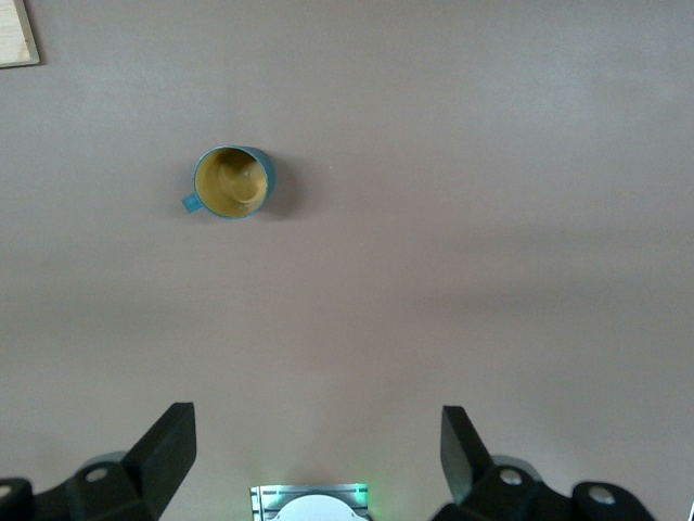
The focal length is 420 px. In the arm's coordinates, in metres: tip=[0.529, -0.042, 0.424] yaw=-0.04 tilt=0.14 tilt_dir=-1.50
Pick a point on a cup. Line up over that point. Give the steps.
Cup: at (232, 176)
Going straight down, the gripper lands at: (333, 227)
Offset right in the image ≈ -0.131 m
Offset up in the image ≈ 0.071 m
Image right, in the arm's axes = (cos(yaw), sin(yaw)) = (cos(-0.04), sin(-0.04)) = (0.999, -0.040)
Image up, in the arm's axes = (-sin(yaw), cos(yaw)) = (0.040, 0.999)
Move = offset right · image right + offset up · image up = -0.131 · (0.999, -0.040) + 0.071 · (0.040, 0.999) = (-0.128, 0.076) m
Target = tip + move = (0.529, -0.042) + (-0.128, 0.076) = (0.401, 0.034) m
Distance to move = √((-0.128)² + 0.076²) = 0.149 m
Lined up already (within 0.02 m)? 0.149 ≥ 0.02, so no
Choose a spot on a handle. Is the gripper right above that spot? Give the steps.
Handle: at (191, 201)
Going straight down, the gripper lands at: (333, 227)
Offset right in the image ≈ -0.160 m
Offset up in the image ≈ 0.048 m
Image right, in the arm's axes = (cos(yaw), sin(yaw)) = (cos(-0.04), sin(-0.04)) = (0.999, -0.040)
Image up, in the arm's axes = (-sin(yaw), cos(yaw)) = (0.040, 0.999)
Move = offset right · image right + offset up · image up = -0.160 · (0.999, -0.040) + 0.048 · (0.040, 0.999) = (-0.158, 0.054) m
Target = tip + move = (0.529, -0.042) + (-0.158, 0.054) = (0.371, 0.012) m
Distance to move = √((-0.158)² + 0.054²) = 0.167 m
Lined up (within 0.02 m)? 0.167 ≥ 0.02, so no
